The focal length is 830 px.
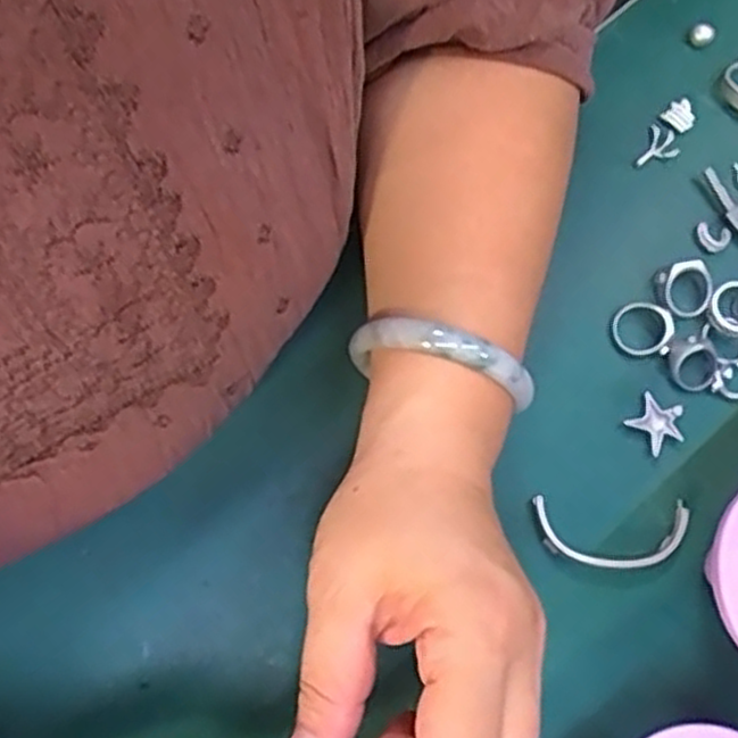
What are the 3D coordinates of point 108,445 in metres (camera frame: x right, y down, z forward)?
(-0.093, 0.027, 0.295)

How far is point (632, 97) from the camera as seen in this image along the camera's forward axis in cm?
38.4

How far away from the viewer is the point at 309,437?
1.107ft

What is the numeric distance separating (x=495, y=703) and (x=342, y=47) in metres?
0.192

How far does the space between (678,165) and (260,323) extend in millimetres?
216

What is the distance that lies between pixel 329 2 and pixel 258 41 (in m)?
0.022

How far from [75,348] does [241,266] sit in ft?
0.182

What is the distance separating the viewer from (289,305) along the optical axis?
11.46 inches

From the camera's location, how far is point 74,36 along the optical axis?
196mm

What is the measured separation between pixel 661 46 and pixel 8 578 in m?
0.370

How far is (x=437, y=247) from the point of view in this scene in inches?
11.25

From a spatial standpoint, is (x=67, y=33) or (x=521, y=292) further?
(x=521, y=292)

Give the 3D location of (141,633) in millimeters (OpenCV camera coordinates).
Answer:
(-89, 103, 323)

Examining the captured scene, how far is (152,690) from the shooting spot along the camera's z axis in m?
0.319

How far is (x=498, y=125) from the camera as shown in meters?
0.297

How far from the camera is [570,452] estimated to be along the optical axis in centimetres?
34.8

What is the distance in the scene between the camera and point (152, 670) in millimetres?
321

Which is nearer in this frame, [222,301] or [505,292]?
[222,301]

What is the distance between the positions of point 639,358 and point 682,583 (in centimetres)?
9.6

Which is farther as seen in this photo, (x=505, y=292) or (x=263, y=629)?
(x=263, y=629)

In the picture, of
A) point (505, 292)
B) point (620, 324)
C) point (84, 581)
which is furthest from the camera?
point (620, 324)

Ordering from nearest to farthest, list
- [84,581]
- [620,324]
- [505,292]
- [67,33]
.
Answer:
1. [67,33]
2. [505,292]
3. [84,581]
4. [620,324]

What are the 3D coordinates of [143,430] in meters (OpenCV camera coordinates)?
(-0.081, 0.022, 0.296)
